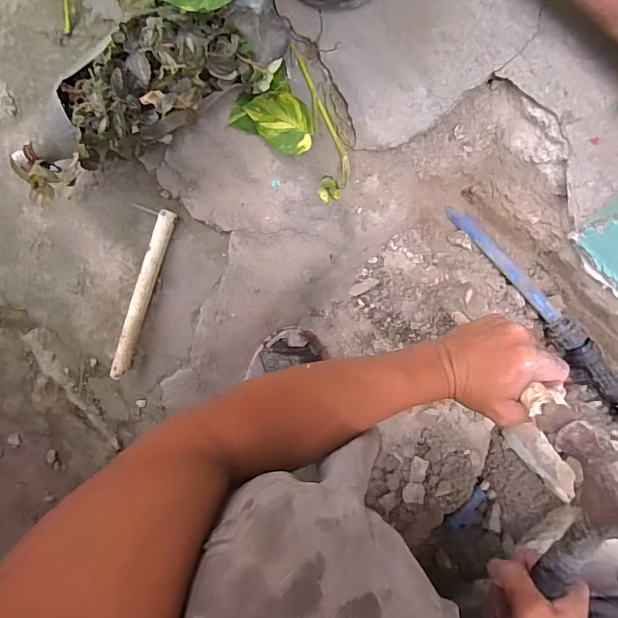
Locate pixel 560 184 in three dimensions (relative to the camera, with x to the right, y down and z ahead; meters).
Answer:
(0.297, -0.148, 0.525)

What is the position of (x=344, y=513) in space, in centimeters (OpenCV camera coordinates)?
(1.5, 8.5, 18.4)

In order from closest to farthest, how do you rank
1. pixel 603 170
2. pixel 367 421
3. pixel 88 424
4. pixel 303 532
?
pixel 303 532
pixel 367 421
pixel 603 170
pixel 88 424

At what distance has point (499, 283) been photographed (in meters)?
0.63

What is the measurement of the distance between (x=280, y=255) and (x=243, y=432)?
0.31 meters

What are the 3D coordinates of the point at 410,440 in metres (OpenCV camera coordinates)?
(0.136, 0.176, 0.597)

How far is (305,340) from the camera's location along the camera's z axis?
555 millimetres

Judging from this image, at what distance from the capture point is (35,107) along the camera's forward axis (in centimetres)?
58.3

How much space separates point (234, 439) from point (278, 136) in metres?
0.36

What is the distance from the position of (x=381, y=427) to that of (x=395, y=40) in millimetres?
476

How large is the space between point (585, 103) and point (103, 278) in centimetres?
60.6

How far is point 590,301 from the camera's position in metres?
0.61

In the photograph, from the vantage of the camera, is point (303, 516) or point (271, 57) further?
point (271, 57)

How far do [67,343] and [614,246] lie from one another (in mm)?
693

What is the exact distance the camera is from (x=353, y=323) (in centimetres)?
60.0

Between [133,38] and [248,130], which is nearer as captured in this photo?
[133,38]

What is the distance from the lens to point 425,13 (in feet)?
1.60

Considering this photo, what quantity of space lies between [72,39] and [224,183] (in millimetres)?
278

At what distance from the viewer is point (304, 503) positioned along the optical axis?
0.19m

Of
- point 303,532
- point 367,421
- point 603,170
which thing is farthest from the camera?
point 603,170

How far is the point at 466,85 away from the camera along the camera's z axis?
503mm

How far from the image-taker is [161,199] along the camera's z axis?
1.852 ft

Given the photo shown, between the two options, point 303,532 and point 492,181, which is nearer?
point 303,532
